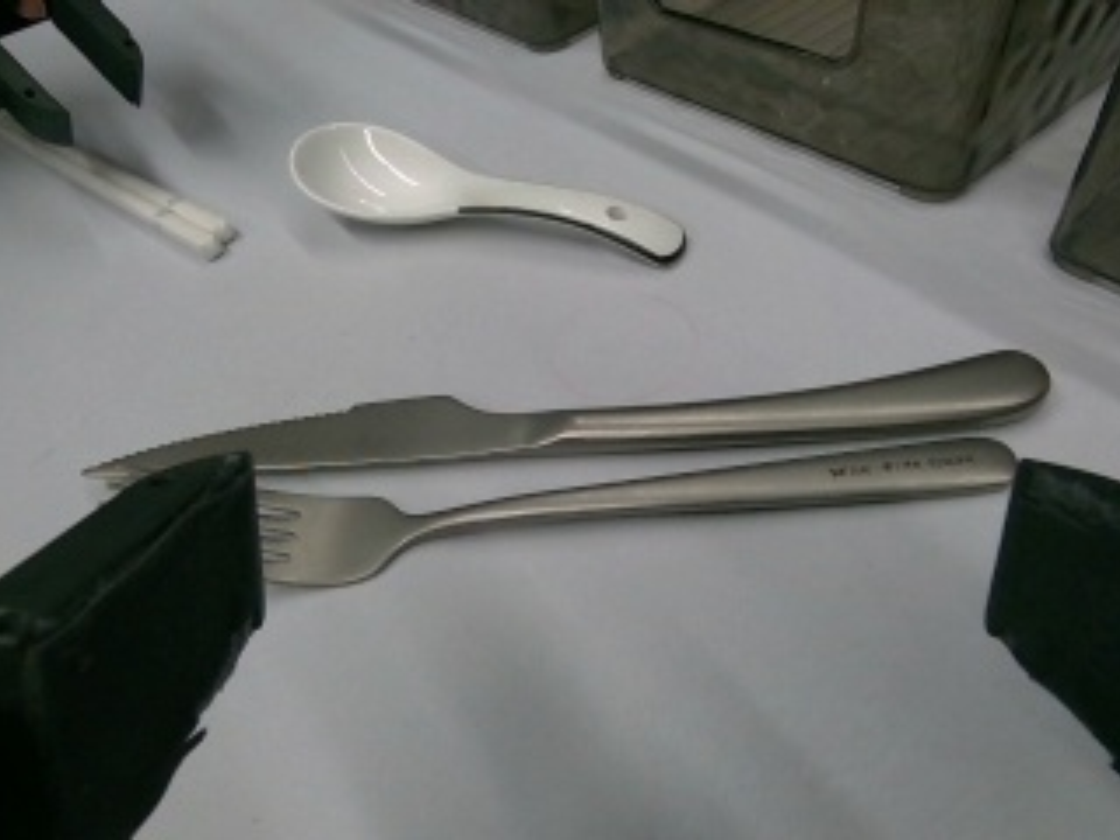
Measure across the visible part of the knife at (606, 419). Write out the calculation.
Real span ≈ 22.7 cm
Endpoints: (112, 459), (1047, 385)
Apparent span = √((1047 − 112)² + (459 − 385)²) = 938 px
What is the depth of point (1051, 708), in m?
0.127
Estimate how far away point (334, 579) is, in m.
0.167
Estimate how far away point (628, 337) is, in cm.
20.0
